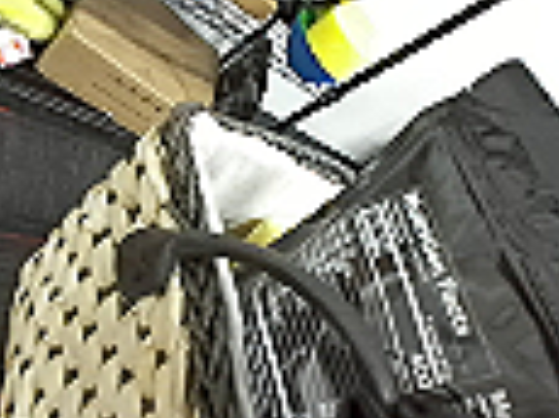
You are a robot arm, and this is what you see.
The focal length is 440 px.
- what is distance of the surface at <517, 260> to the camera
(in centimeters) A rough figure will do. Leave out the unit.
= 17
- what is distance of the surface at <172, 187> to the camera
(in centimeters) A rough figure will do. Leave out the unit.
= 21
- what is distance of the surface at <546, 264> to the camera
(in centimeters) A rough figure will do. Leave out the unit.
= 16
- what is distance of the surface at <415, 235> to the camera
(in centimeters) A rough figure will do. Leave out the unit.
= 19
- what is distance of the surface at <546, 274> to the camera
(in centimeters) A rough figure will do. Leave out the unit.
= 16
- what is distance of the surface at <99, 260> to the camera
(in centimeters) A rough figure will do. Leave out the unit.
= 23
